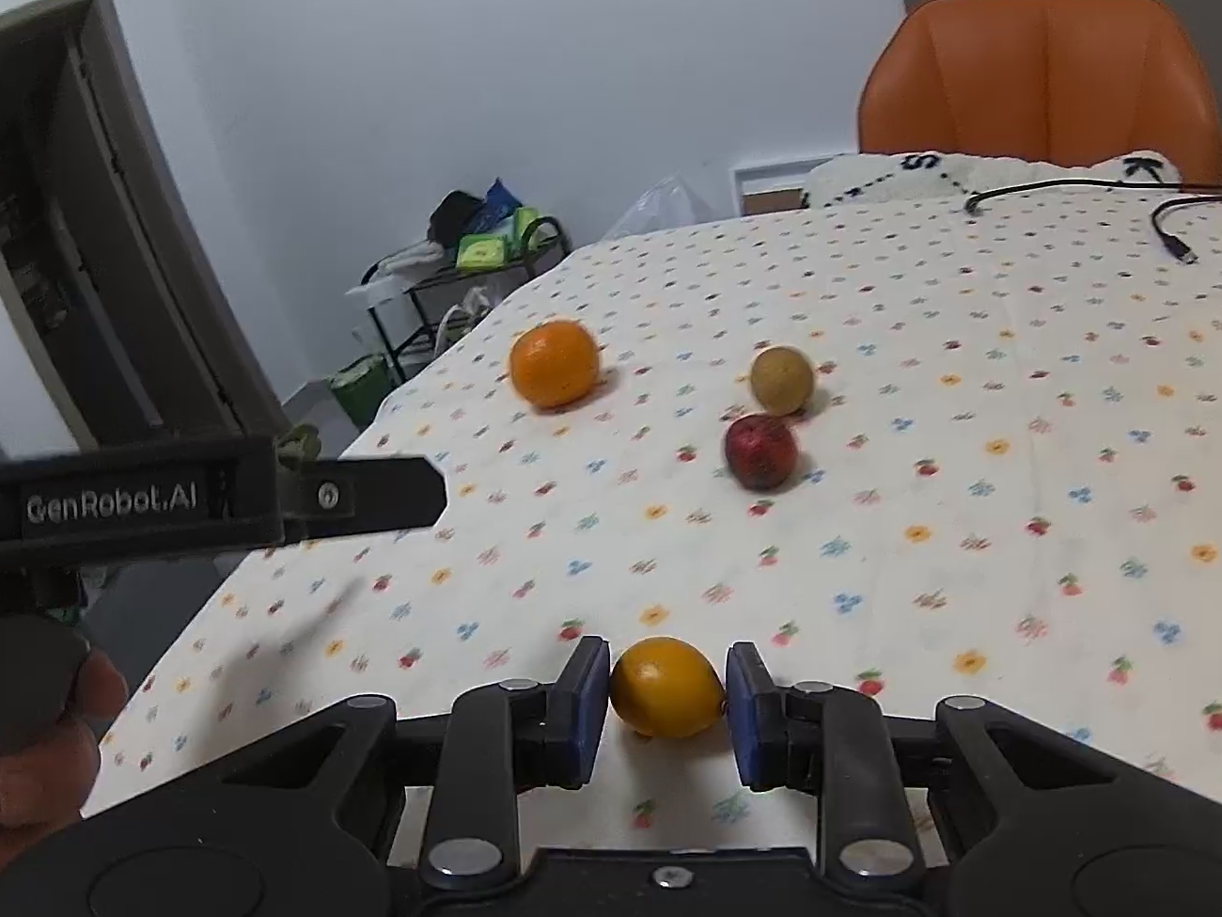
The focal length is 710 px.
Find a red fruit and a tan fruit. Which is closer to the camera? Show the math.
Red fruit: at (761, 452), depth ~ 22.6 cm
Tan fruit: at (782, 378), depth ~ 25.7 cm
Comparison: 22.6 < 25.7
Closer to the camera: red fruit
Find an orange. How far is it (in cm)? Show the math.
Location: (556, 363)
Opposite edges: (511, 387), (597, 344)
Span in pixels = sqrt((597 - 511)**2 + (387 - 344)**2) = 96 px
Actual span ~ 4.4 cm
Distance = focal length * actual span / span in pixels = 710 * 4.4 / 96 = 32.5 cm
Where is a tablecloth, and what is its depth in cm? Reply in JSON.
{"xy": [980, 450], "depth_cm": 21.9}
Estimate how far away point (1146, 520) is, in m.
0.174
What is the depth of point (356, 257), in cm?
210.8
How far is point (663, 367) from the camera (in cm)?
32.7
